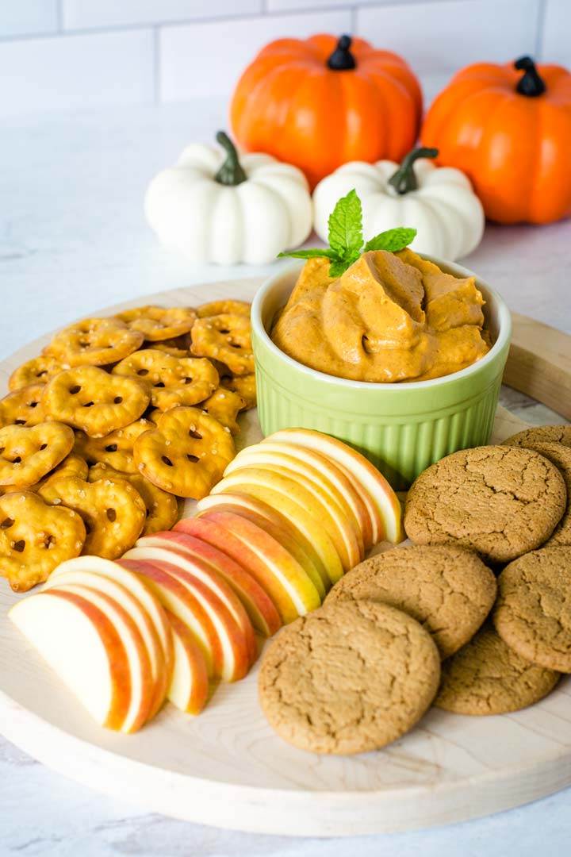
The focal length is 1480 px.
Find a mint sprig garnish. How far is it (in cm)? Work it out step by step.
Position in the image: (352, 237)
Edge pixels: (278, 255), (413, 228)
Apparent span = sqrt((413 - 278)^2 + (255 - 228)^2) = 138 px
Physical span ≈ 5.0 cm
Depth = focal length * physical span / apparent span = 1480 * 5.0 / 138 = 53.6 cm
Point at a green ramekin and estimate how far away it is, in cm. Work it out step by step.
Position in the image: (380, 407)
Edge pixels: (257, 374), (493, 409)
Apparent span = sqrt((493 - 257)^2 + (409 - 374)^2) = 239 px
Physical span ≈ 8.3 cm
Depth = focal length * physical span / apparent span = 1480 * 8.3 / 239 = 51.4 cm
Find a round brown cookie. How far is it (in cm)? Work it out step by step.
Position in the image: (347, 678)
Edge pixels: (260, 702), (437, 652)
Apparent span = sqrt((437 - 260)^2 + (702 - 652)^2) = 184 px
Physical span ≈ 5.4 cm
Depth = focal length * physical span / apparent span = 1480 * 5.4 / 184 = 43.4 cm
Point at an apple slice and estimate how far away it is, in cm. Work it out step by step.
Position in the image: (133, 613)
Edge pixels: (82, 569), (170, 678)
Apparent span = sqrt((170 - 82)^2 + (678 - 569)^2) = 140 px
Physical span ≈ 4.2 cm
Depth = focal length * physical span / apparent span = 1480 * 4.2 / 140 = 44.4 cm
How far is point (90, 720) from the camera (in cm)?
44.5
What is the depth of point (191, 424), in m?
0.534
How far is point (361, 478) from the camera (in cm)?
49.8
